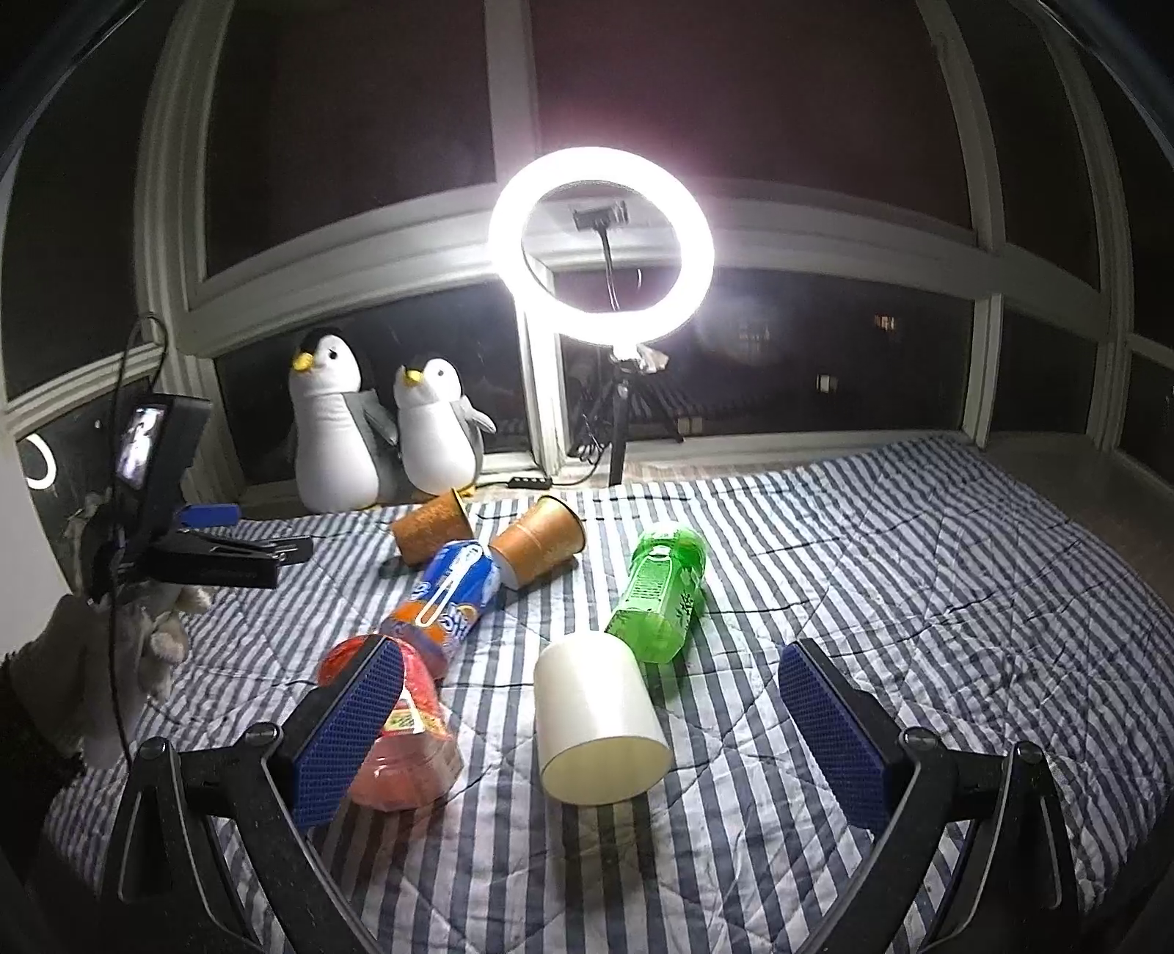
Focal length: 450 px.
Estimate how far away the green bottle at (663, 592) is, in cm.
35.6
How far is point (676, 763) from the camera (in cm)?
25.6
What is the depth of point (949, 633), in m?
0.300
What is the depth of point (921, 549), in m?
0.410
